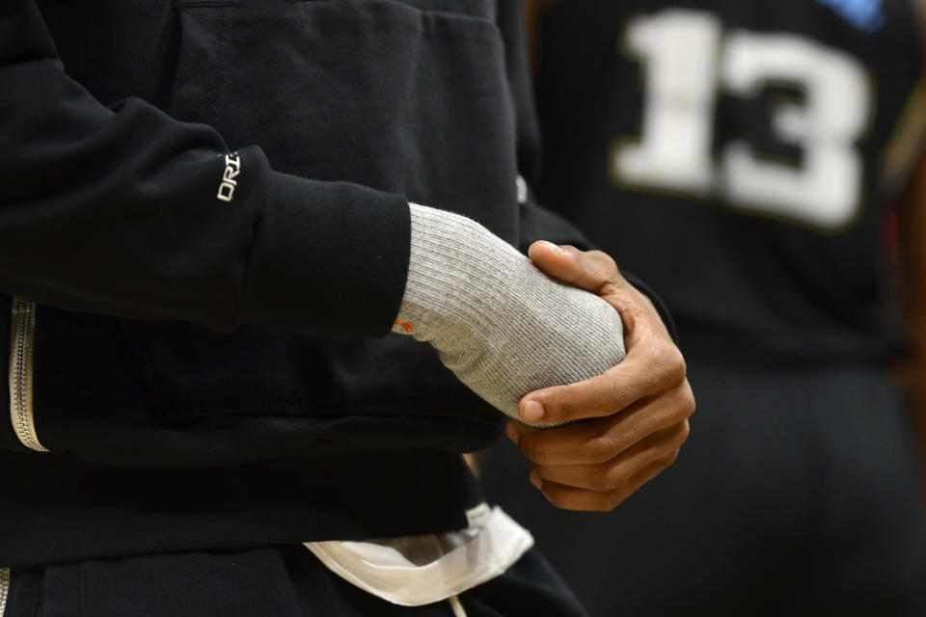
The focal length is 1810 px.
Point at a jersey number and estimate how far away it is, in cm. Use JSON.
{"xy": [746, 75], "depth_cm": 178.2}
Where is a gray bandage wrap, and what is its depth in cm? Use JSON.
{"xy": [500, 313], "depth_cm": 95.2}
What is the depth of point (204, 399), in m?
0.965
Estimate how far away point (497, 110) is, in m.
1.085
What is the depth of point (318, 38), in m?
1.007
